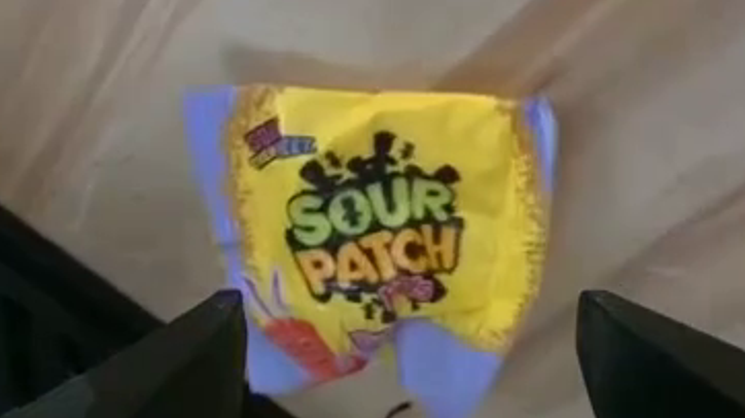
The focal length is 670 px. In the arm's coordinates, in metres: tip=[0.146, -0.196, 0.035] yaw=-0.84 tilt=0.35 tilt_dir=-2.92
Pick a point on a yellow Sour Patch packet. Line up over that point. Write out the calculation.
Yellow Sour Patch packet: pixel (379, 246)
Spot straight below the gripper: (431, 202)
Gap right in the image ≈ -0.010 m
Gap up in the image ≈ -0.011 m
Image right, in the arm's axes = (cos(yaw), sin(yaw)) = (cos(-0.84), sin(-0.84)) = (0.667, -0.745)
Image up, in the arm's axes = (-sin(yaw), cos(yaw)) = (0.745, 0.667)
Move = gap right × image right + gap up × image up = -0.010 × (0.667, -0.745) + (-0.011) × (0.745, 0.667) = (-0.015, 0.000) m
Goal = tip + move = (0.146, -0.196) + (-0.015, 0.000) = (0.131, -0.196) m
Distance to move = √((-0.015)² + 0.000²) = 0.015 m
Lined up before moving (within 0.02 m)? 0.015 < 0.02, so yes
